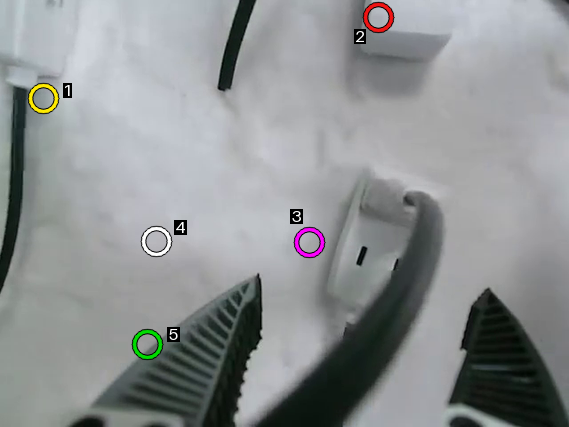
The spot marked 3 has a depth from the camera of 5.9in.
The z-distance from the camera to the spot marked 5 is 6.3in.
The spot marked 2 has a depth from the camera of 5.0in.
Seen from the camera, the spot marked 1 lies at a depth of 6.1in.
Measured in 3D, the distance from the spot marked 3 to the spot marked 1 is 4.5in.
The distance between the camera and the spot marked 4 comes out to 6.1in.
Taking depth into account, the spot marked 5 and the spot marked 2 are 5.7in apart.
